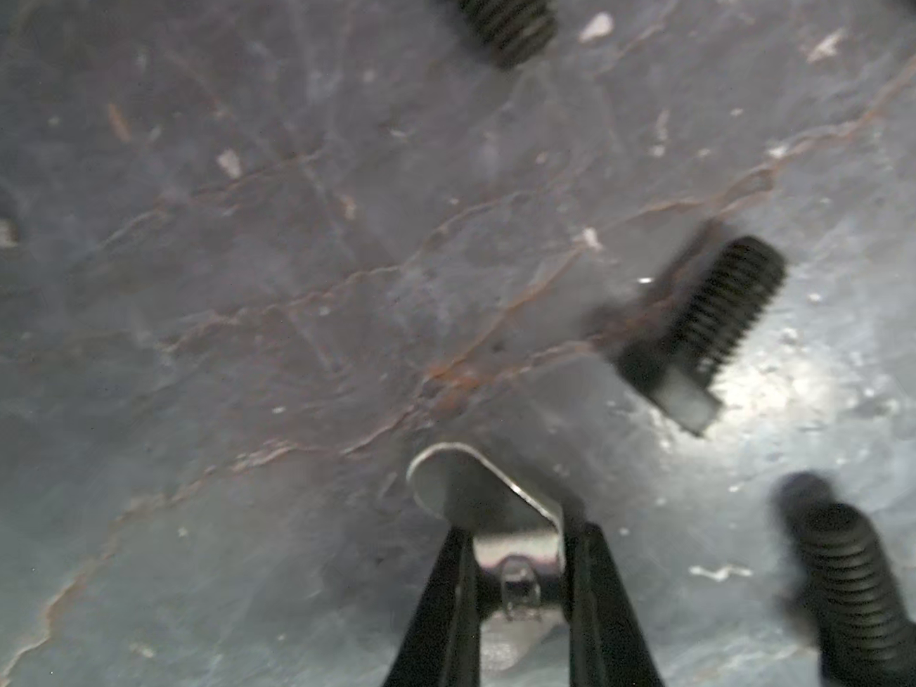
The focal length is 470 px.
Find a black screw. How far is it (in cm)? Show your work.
Pixel: (670, 369)
Opposite edges: (654, 403), (779, 255)
Size in the image = √((779 − 654)² + (403 − 255)²) = 194 px
Physical size ≈ 3.2 cm
Distance from the camera = focal length × physical size / size in the image = 470 × 3.2 / 194 = 7.8 cm
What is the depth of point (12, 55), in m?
0.086
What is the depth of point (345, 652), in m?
0.103
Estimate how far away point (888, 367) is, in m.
0.092
